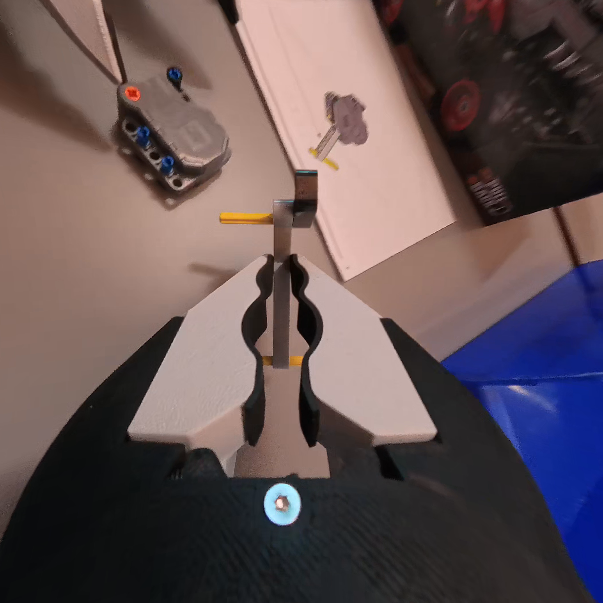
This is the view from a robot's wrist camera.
1. Is the camera closer to the black connector seen at (305,194) than to the light grey beam seen at (281,308)?
yep
2. From the viewpoint of this shot, is the point at (82,32) under 6 cm away?
nope
3. The point at (467,224) further away than the motor block seen at (171,138)?
yep
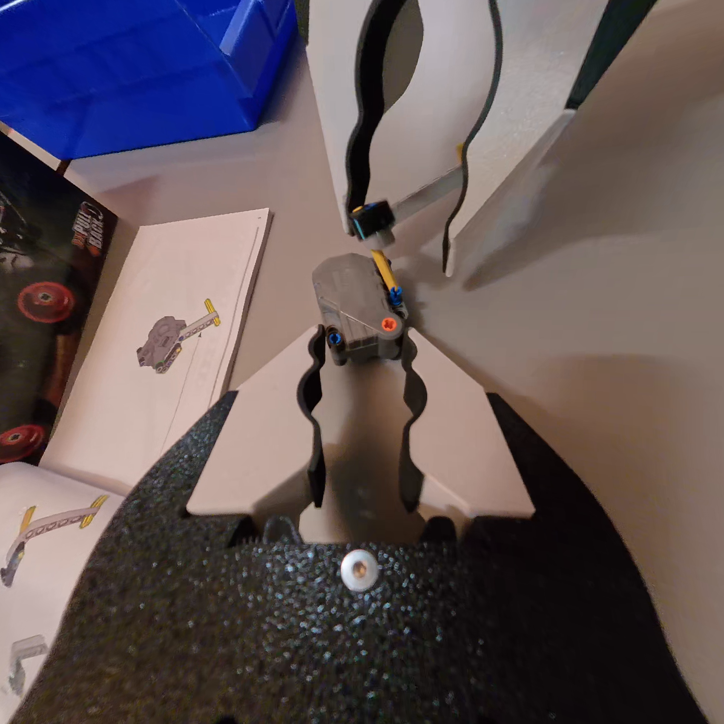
4. Is the camera closer to the point at (6,511) than to the point at (173,463)?
nope
5. From the viewpoint of this shot, is the grey plastic motor block seen at (352,301) under 6 cm away?
nope
6. The point at (587,469) further away than the point at (3,359)?
nope
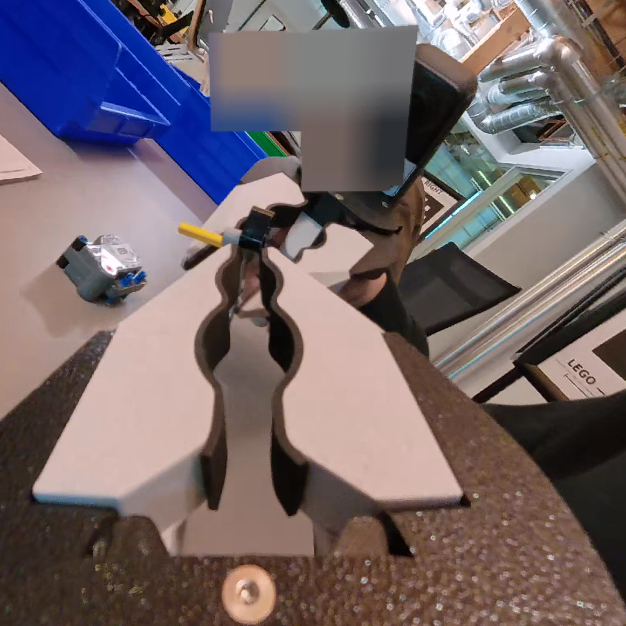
7. Is the camera closer to the point at (526,423) than to the grey motor block seen at (104,267)?
nope
8. From the viewpoint of this shot, is the point at (130,41) under 21 cm away?
nope
9. The point at (364,282) further away than the point at (234,523)?
yep
